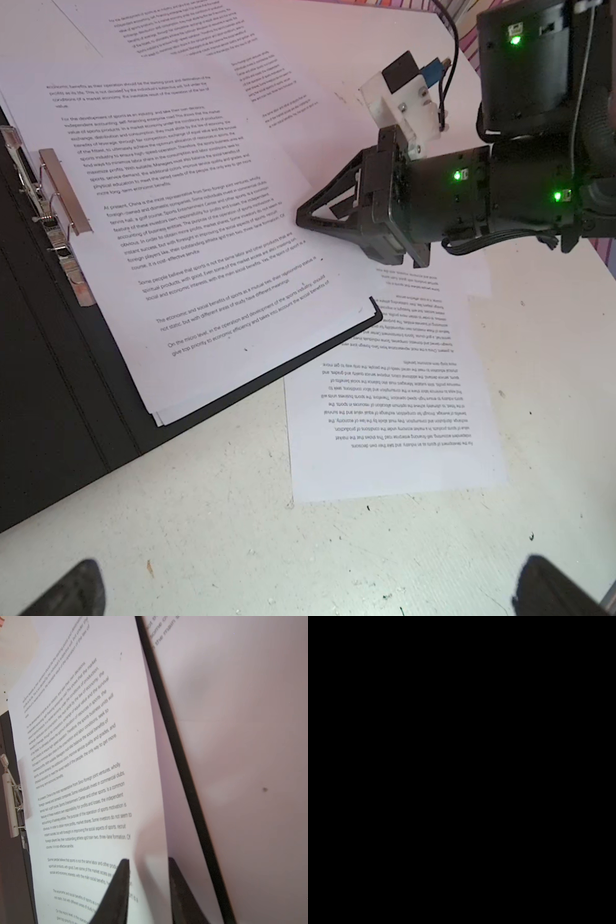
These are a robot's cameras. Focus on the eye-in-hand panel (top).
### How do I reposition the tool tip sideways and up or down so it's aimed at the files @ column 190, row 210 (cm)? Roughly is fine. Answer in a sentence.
In the plane at right angles to the fingers, the tool must move to align with the files @ column 190, row 210 by 9 centimeters to the left and 3 centimeters up.

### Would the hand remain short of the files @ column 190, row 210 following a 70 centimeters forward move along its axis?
nope

